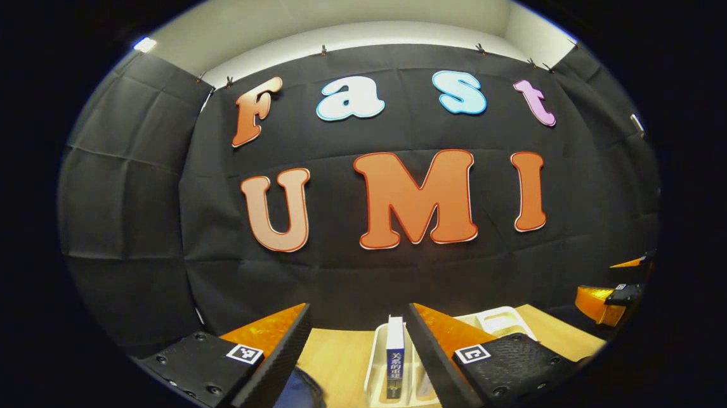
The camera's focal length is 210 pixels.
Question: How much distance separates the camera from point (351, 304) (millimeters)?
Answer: 693

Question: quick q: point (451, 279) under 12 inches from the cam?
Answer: no

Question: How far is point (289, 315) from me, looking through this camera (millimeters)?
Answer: 115

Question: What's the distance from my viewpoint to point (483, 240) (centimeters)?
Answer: 60.8

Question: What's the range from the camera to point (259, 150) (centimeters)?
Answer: 71.4

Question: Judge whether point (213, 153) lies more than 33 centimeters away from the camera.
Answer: yes

